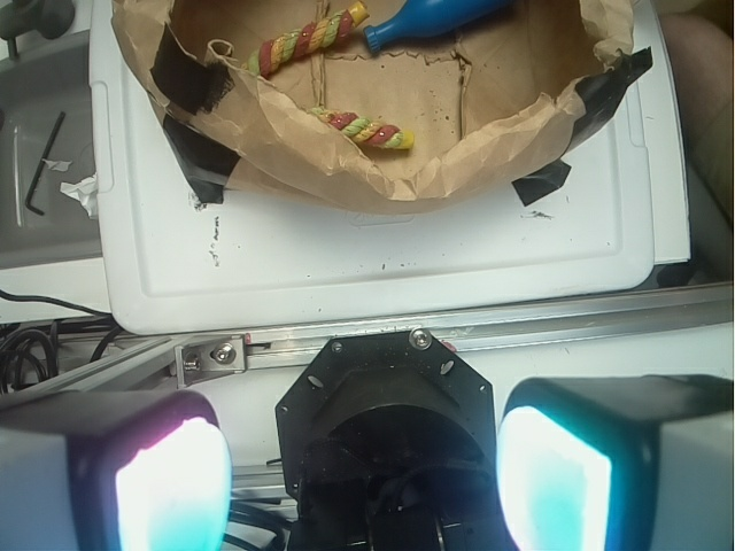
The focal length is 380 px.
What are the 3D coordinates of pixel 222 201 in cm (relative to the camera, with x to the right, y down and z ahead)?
(-9.4, -5.9, 28.0)

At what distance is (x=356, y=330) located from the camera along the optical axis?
276 mm

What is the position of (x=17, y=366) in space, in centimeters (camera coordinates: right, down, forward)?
(-25.7, 6.7, 27.1)

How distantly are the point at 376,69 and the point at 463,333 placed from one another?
20.6cm

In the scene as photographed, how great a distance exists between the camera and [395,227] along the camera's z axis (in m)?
0.283

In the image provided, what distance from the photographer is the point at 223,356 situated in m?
0.270

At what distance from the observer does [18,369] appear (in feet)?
0.891

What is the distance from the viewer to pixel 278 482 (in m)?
0.271

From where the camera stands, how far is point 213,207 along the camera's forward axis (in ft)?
0.920

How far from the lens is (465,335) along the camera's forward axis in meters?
0.280

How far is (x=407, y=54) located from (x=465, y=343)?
21.9cm

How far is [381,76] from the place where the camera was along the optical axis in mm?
274

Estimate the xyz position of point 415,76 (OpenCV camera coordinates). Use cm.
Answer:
(4.9, -15.1, 27.4)

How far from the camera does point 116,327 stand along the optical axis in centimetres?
27.7
